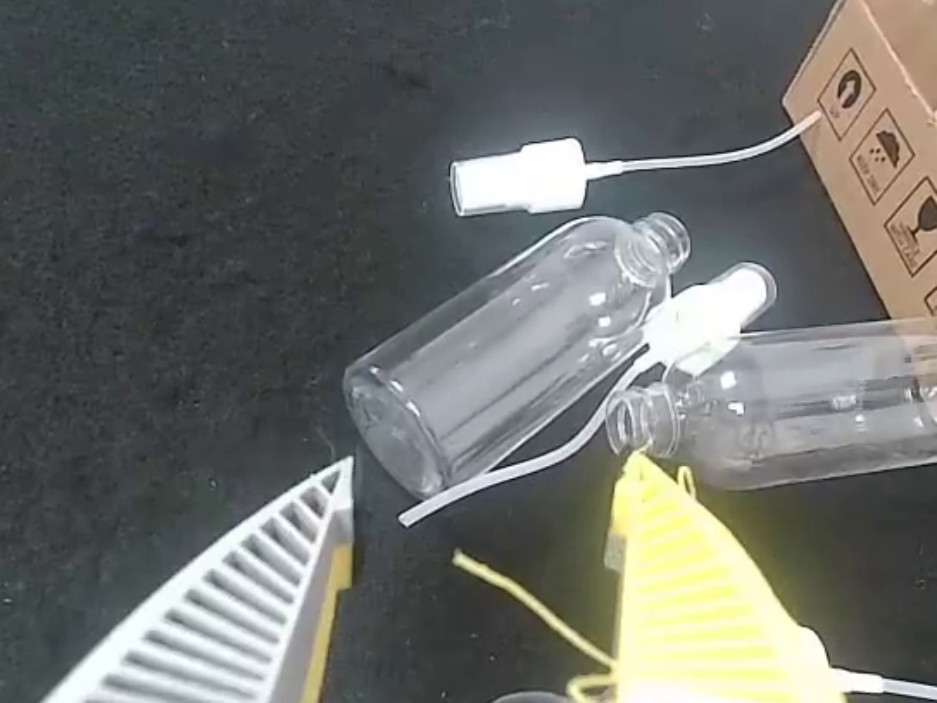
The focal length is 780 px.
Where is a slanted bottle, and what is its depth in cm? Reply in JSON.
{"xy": [504, 349], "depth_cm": 19.4}
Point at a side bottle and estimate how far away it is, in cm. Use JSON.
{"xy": [832, 401], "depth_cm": 19.8}
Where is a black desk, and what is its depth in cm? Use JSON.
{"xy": [126, 227], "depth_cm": 24.1}
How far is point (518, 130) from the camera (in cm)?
28.8
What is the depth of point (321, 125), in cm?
27.6
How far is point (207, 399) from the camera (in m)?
0.214
